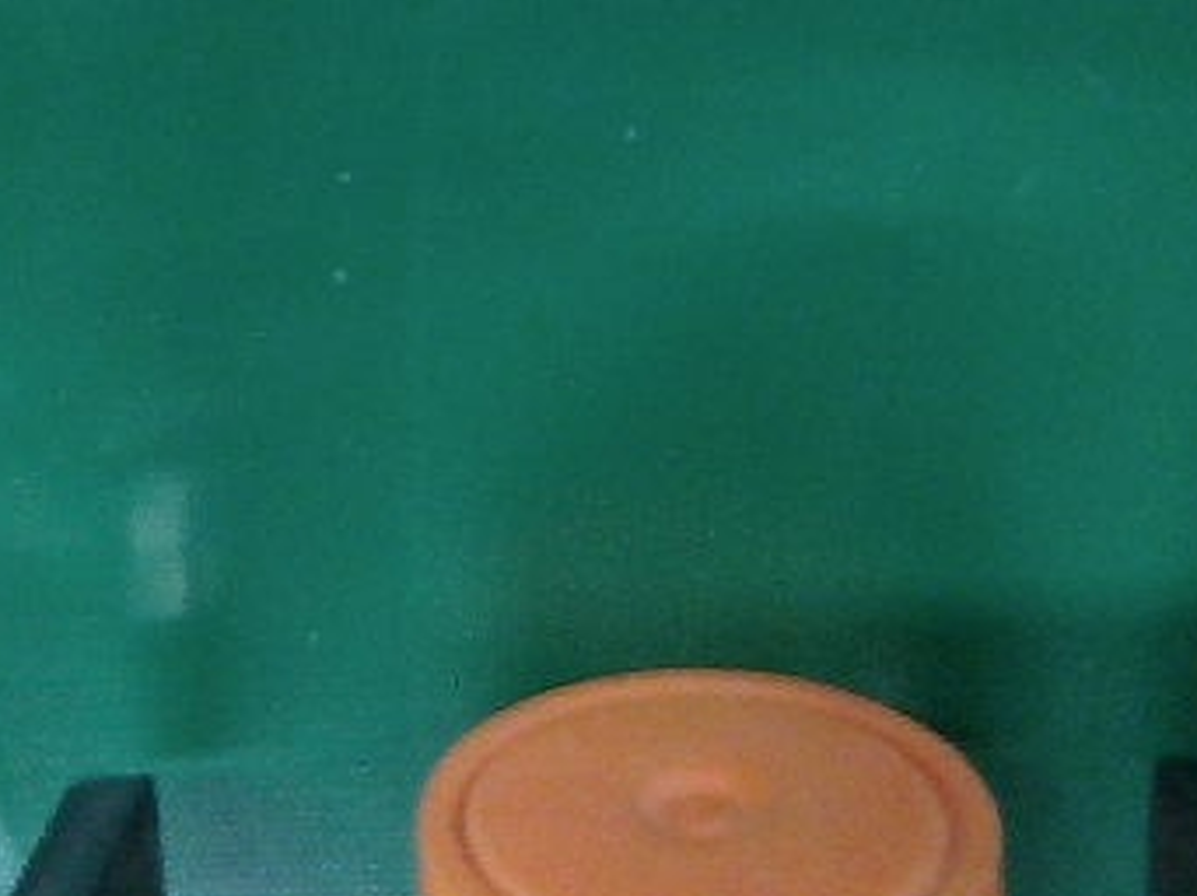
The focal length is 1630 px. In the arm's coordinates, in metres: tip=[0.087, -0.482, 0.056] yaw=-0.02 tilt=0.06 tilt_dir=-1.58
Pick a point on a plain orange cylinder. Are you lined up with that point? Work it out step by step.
Plain orange cylinder: pixel (677, 866)
Where the gripper would land: (644, 806)
Error right in the picture ~ 0.000 m
Error up in the picture ~ 0.012 m (measured parallel to the ground, though from here the point appears below the landing spot)
Picture right, in the arm's axes = (cos(yaw), sin(yaw)) = (cos(-0.02), sin(-0.02)) = (1.000, -0.020)
Picture up, in the arm's axes = (-sin(yaw), cos(yaw)) = (0.020, 1.000)
Move = error right * picture right + error up * picture up = 0.000 * (1.000, -0.020) + 0.012 * (0.020, 1.000) = (0.000, 0.012) m
Goal = tip + move = (0.087, -0.482) + (0.000, 0.012) = (0.087, -0.470) m
Length of the move = sqrt(0.000**2 + 0.012**2) = 0.012 m
Lined up (within 0.02 m)? 0.012 < 0.02, so yes
